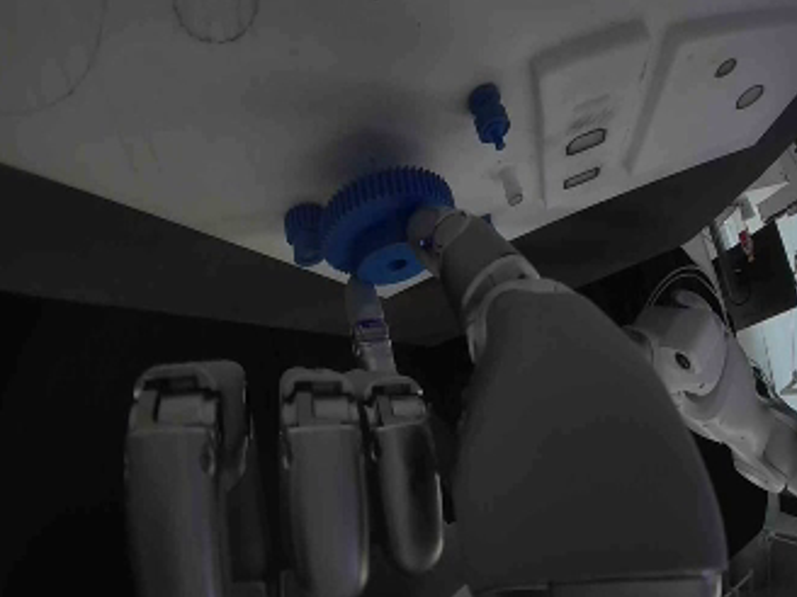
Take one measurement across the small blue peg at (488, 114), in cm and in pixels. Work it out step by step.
Actual size ≈ 2.2 cm
Opposite edges: (479, 87), (500, 149)
Size in pixels = √((500 − 479)² + (149 − 87)²) = 65 px
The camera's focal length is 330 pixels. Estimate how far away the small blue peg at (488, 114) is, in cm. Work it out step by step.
Depth = focal length × actual size / size in pixels = 330 × 2.2 / 65 = 11.2 cm
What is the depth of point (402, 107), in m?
0.115
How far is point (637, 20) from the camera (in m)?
0.093
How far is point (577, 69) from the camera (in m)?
0.108
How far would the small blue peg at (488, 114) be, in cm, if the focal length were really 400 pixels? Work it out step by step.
Depth = focal length × actual size / size in pixels = 400 × 2.2 / 65 = 13.5 cm
